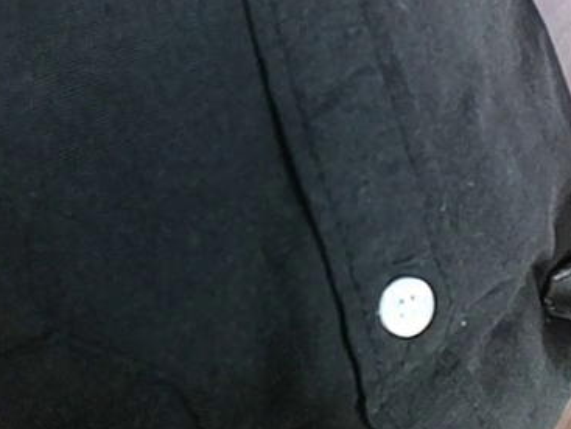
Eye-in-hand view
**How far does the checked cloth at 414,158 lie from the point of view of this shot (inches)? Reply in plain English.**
I'd need a view that shows the checked cloth, and this one doesn't.

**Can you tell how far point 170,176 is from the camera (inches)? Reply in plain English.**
The camera is 3.5 inches from point 170,176.

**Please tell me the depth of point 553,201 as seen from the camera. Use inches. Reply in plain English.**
Roughly 7.2 inches.

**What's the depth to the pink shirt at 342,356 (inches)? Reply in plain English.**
I can't answer that: there isn't a pink shirt in the photo.

